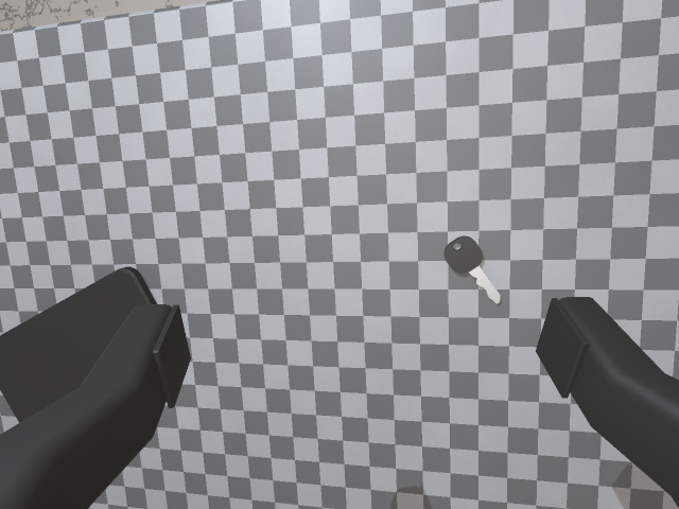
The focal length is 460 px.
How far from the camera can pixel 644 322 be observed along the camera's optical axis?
0.235 meters

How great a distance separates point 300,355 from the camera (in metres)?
0.279

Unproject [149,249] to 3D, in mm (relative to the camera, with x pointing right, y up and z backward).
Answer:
(-119, 3, -287)

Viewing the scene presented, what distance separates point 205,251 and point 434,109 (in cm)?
15.6

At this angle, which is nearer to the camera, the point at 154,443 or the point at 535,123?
the point at 535,123

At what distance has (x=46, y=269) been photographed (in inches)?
12.04

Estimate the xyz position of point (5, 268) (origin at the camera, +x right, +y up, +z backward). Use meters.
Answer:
(-0.228, -0.010, -0.313)

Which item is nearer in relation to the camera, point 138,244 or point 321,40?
point 321,40

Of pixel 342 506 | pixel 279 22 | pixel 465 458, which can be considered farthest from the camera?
pixel 342 506

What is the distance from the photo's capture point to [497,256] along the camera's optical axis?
244 mm

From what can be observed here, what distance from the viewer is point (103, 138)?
0.280 meters

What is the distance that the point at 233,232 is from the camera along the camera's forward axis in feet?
0.896

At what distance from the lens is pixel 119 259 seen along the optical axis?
29.3 centimetres

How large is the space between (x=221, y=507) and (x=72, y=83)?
289 mm

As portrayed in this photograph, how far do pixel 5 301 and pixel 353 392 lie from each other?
249mm

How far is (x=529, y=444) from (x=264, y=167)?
0.218 m

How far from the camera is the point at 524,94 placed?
0.228 m
